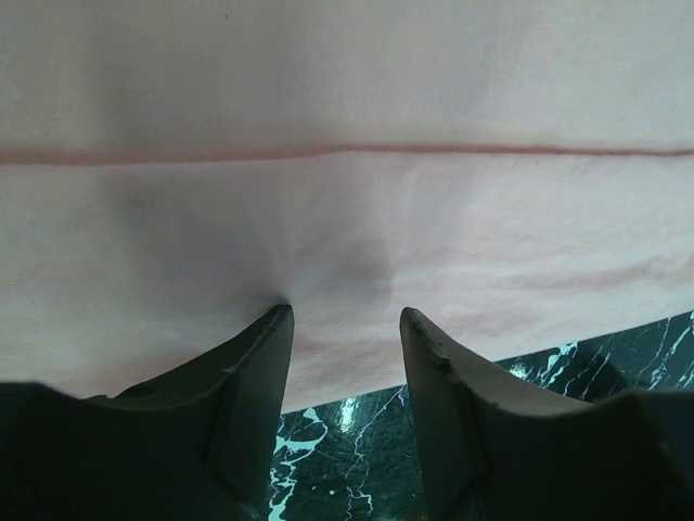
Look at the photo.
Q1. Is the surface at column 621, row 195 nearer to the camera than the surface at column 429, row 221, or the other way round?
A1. Going with the surface at column 429, row 221.

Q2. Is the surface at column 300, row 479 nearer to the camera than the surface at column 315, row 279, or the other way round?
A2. Going with the surface at column 315, row 279.

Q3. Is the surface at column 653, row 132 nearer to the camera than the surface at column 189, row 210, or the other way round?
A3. Going with the surface at column 189, row 210.

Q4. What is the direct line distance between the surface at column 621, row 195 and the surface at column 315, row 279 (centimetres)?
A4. About 14.1 cm apart.

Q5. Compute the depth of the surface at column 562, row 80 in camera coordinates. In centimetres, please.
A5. Roughly 14.3 cm.

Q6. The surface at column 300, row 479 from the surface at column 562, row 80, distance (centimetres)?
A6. Around 20.9 cm, point to point.

